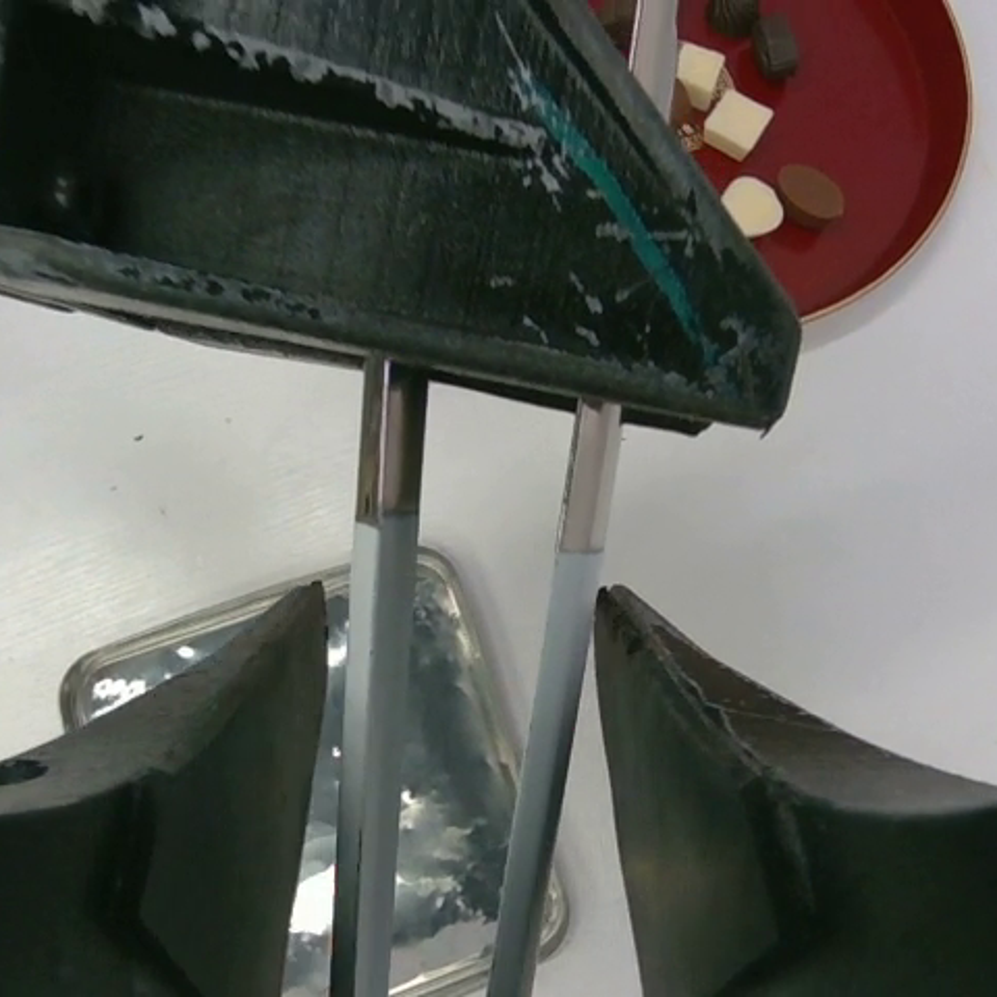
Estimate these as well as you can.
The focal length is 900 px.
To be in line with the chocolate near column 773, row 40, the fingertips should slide 164mm to the right.
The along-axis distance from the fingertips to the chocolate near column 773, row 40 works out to 407mm.
